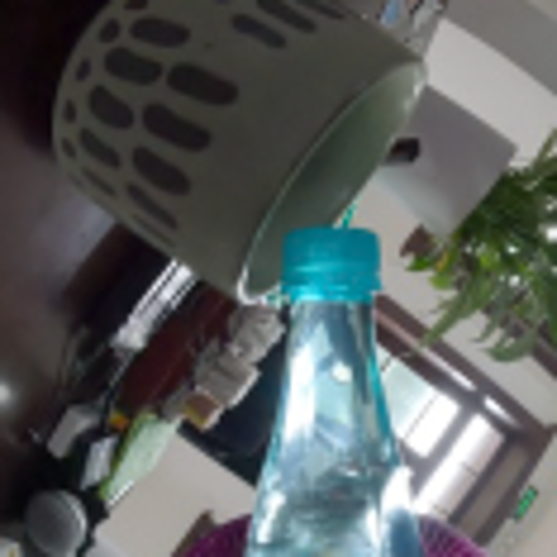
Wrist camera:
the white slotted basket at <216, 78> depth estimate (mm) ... 83
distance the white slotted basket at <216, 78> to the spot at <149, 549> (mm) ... 3587
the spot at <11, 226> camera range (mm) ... 122
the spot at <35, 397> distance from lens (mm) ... 212
